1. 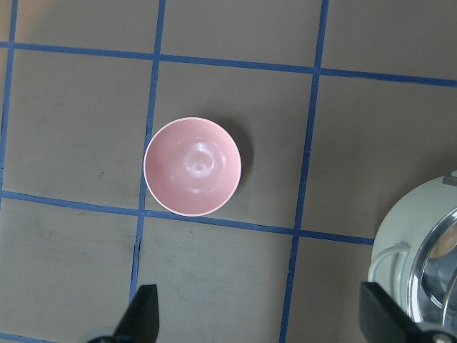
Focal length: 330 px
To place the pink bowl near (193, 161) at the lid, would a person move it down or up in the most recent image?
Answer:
down
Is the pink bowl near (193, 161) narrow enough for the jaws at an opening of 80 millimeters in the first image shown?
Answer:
no
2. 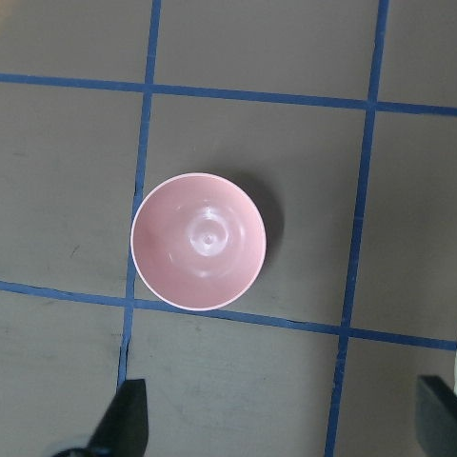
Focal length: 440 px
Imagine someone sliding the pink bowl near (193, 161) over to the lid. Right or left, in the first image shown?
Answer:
right
